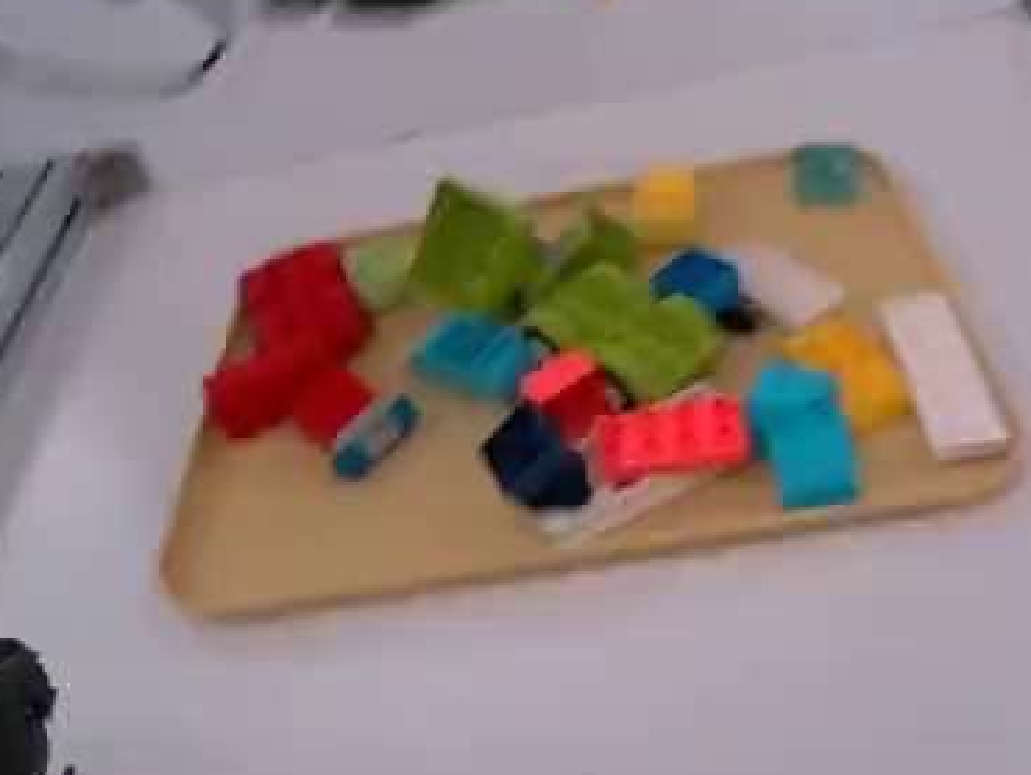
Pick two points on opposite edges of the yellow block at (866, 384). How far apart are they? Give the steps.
Actual size ≈ 5.7 cm
Edges: (814, 327), (897, 418)
Size in the image = √((897 − 814)² + (418 − 327)²) = 123 px
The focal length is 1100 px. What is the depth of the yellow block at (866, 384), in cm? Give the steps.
Distance = focal length × actual size ÷ size in the image = 1100 × 5.7 ÷ 123 = 51.0 cm
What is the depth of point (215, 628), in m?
0.469
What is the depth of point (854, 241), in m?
0.583
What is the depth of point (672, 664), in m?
0.414
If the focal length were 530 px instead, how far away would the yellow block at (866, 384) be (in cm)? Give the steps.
Distance = focal length × actual size ÷ size in the image = 530 × 5.7 ÷ 123 = 24.6 cm
